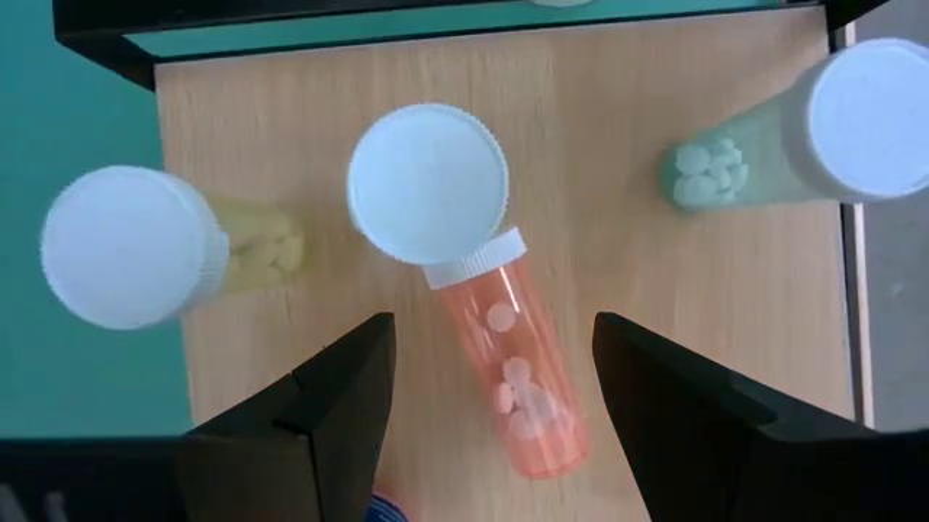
Input: A vertical line sweeps across the photo from left to right. Which does it reach last, the teal bottle at <813, 138> or the yellow bottle at <138, 248>?
Output: The teal bottle
Input: Would a block dropped immediately to the image-right of the teal bottle at <813, 138> crowd the space between the teal bottle at <813, 138> and the yellow bottle at <138, 248>?
Output: No
